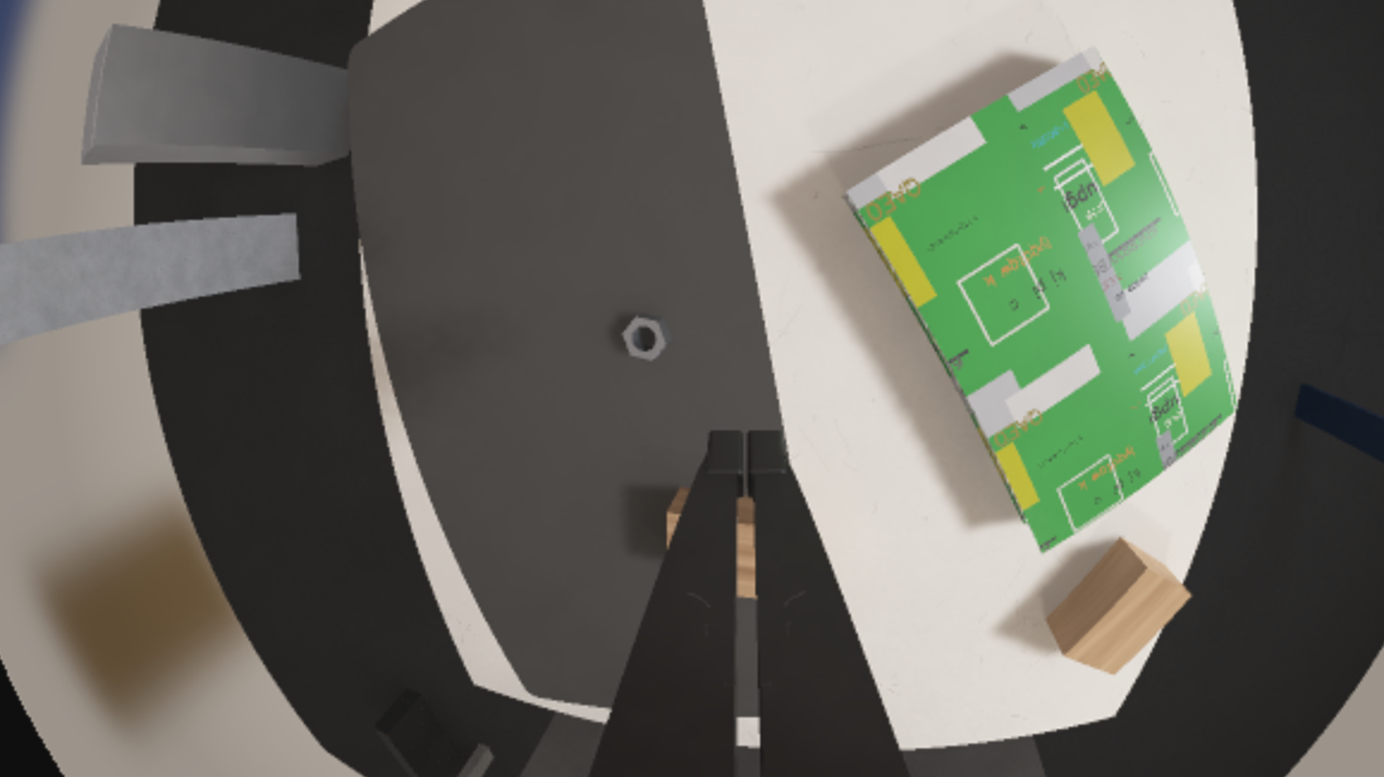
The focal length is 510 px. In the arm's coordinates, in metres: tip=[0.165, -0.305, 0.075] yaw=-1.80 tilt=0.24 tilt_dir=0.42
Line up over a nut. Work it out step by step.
Nut: pixel (637, 340)
Where the gripper would land: (785, 330)
Offset right in the picture ~ -0.073 m
Offset up in the picture ~ -0.006 m
Picture right, in the arm's axes = (cos(yaw), sin(yaw)) = (cos(-1.80), sin(-1.80)) = (-0.227, -0.974)
Picture up, in the arm's axes = (-sin(yaw), cos(yaw)) = (0.974, -0.227)
Move = offset right * picture right + offset up * picture up = -0.073 * (-0.227, -0.974) + (-0.006) * (0.974, -0.227) = (0.011, 0.072) m
New position = tip + move = (0.165, -0.305) + (0.011, 0.072) = (0.176, -0.233) m
Distance to move = sqrt(0.011**2 + 0.072**2) = 0.073 m
Lined up already (within 0.02 m)? 0.073 >= 0.02, so no
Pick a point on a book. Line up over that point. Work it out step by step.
Book: pixel (1057, 292)
Where the gripper would land: (785, 330)
Offset right in the picture ~ 0.119 m
Offset up in the picture ~ 0.025 m
Picture right, in the arm's axes = (cos(yaw), sin(yaw)) = (cos(-1.80), sin(-1.80)) = (-0.227, -0.974)
Picture up, in the arm's axes = (-sin(yaw), cos(yaw)) = (0.974, -0.227)
Move = offset right * picture right + offset up * picture up = 0.119 * (-0.227, -0.974) + 0.025 * (0.974, -0.227) = (-0.003, -0.122) m
New position = tip + move = (0.165, -0.305) + (-0.003, -0.122) = (0.162, -0.427) m
Distance to move = sqrt((-0.003)**2 + (-0.122)**2) = 0.122 m
Lined up already (within 0.02 m)? 0.122 >= 0.02, so no
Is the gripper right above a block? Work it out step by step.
Block: pixel (1117, 608)
Where the gripper would land: (785, 330)
Offset right in the picture ~ 0.197 m
Offset up in the picture ~ -0.150 m
Picture right, in the arm's axes = (cos(yaw), sin(yaw)) = (cos(-1.80), sin(-1.80)) = (-0.227, -0.974)
Picture up, in the arm's axes = (-sin(yaw), cos(yaw)) = (0.974, -0.227)
Move = offset right * picture right + offset up * picture up = 0.197 * (-0.227, -0.974) + (-0.150) * (0.974, -0.227) = (-0.191, -0.158) m
New position = tip + move = (0.165, -0.305) + (-0.191, -0.158) = (-0.026, -0.463) m
Distance to move = sqrt((-0.191)**2 + (-0.158)**2) = 0.248 m
Lined up (within 0.02 m)? 0.248 >= 0.02, so no
